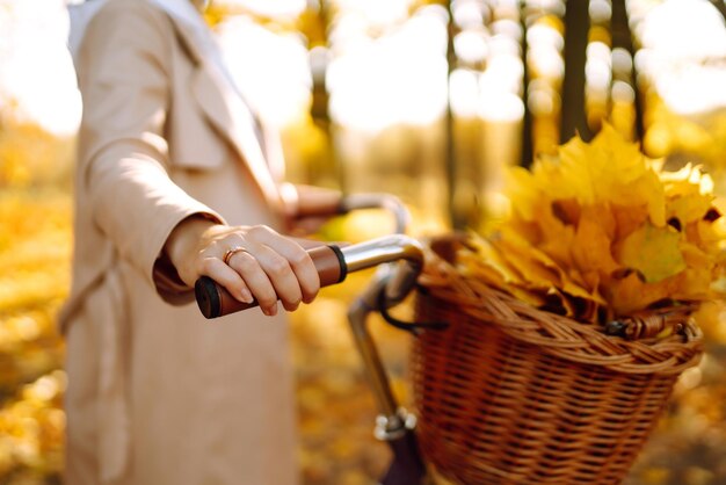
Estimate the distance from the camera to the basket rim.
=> 0.967 meters
